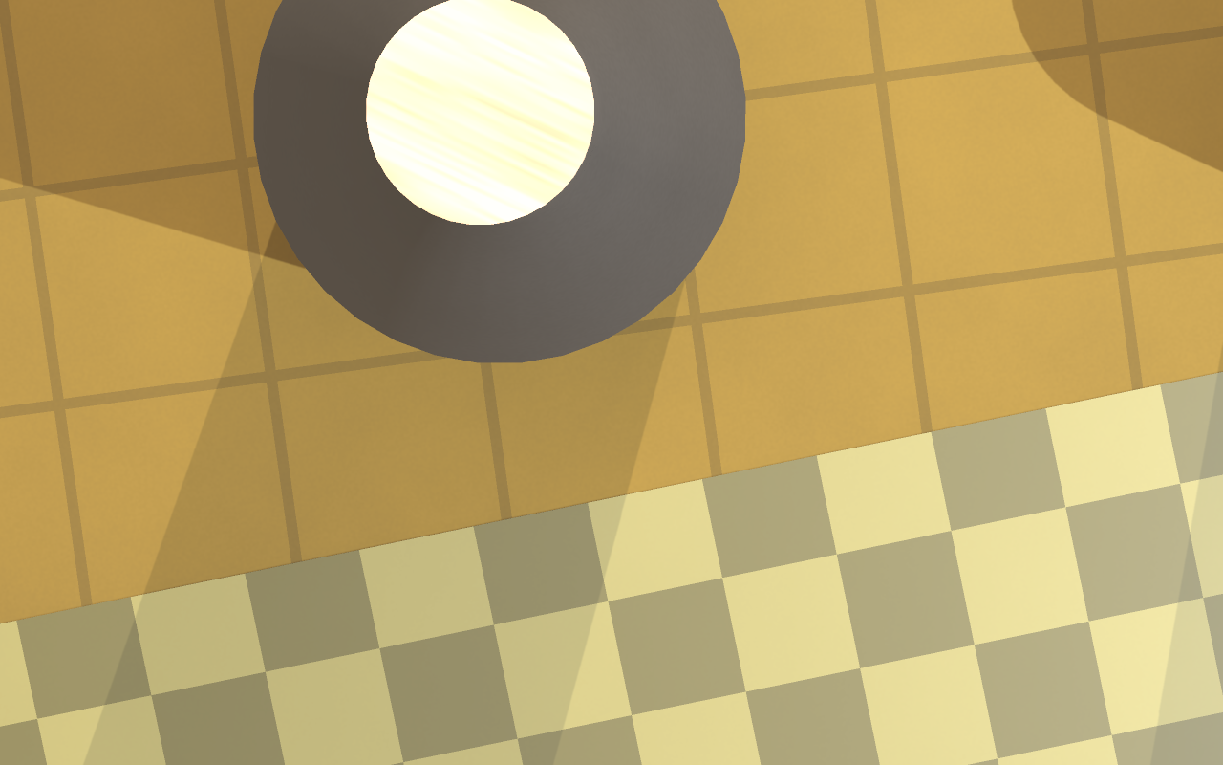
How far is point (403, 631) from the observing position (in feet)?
3.192

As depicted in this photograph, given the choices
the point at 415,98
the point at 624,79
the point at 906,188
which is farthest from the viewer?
the point at 906,188

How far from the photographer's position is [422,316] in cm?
77.2

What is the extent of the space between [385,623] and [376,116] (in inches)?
12.42

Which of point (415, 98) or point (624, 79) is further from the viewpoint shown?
point (624, 79)

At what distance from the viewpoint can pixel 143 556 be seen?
38.29 inches

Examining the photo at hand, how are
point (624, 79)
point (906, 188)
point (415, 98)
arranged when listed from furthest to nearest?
1. point (906, 188)
2. point (624, 79)
3. point (415, 98)

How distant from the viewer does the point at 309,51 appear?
0.764 m

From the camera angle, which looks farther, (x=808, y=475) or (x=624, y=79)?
(x=808, y=475)

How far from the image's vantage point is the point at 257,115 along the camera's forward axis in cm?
78.1

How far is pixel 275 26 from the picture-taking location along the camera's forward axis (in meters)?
0.780

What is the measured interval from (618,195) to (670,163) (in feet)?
0.049

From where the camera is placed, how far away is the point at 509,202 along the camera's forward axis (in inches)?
26.32

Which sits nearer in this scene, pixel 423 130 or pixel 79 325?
pixel 423 130

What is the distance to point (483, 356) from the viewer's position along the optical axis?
0.782 m

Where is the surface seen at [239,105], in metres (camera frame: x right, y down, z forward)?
(-0.071, -0.053, 0.969)

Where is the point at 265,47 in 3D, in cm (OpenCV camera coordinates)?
(-5.3, -5.1, 78.2)

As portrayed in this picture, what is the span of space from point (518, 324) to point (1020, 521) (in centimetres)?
22.5

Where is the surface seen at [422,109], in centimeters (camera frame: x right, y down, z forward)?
(-2.5, -3.6, 66.8)

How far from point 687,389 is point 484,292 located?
21.7 cm

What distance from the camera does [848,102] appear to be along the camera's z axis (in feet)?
3.178

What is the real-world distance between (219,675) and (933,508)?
140mm

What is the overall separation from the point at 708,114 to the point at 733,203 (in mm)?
201
